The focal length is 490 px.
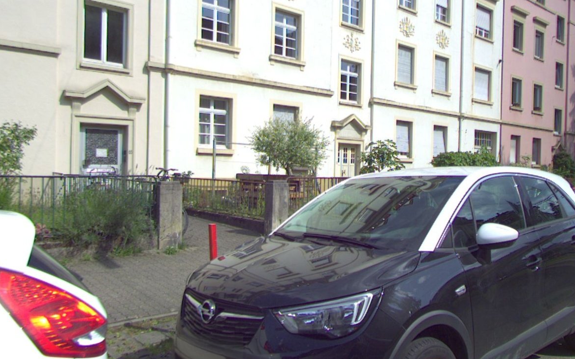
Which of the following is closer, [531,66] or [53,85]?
[53,85]

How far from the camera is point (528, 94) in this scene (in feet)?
95.7

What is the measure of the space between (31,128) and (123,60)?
311 cm

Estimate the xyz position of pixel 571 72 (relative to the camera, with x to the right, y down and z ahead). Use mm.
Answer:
(19306, -7036, 33244)

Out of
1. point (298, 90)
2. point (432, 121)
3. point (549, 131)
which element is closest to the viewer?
point (298, 90)

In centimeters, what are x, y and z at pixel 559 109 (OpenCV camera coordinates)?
(1844, -455, 3318)

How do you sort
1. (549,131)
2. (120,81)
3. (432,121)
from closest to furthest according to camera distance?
(120,81), (432,121), (549,131)

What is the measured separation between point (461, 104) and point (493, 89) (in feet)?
11.3

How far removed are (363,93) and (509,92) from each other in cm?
1248

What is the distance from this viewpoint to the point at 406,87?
21447mm

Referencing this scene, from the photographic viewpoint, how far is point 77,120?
498 inches

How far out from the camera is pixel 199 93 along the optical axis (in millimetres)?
14831

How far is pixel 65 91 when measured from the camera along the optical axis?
12.2 m

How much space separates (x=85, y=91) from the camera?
41.2 ft

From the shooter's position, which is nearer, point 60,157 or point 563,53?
point 60,157

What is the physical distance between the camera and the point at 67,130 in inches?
492

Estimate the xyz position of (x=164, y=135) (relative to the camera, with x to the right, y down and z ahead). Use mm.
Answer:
(-3581, -1211, 14118)

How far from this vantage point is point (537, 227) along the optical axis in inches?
142

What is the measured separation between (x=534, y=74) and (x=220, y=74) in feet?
74.0

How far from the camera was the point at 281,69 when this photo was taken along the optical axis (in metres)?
16.9

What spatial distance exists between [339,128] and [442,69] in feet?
25.8

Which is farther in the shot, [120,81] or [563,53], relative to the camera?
[563,53]

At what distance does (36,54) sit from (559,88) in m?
31.7
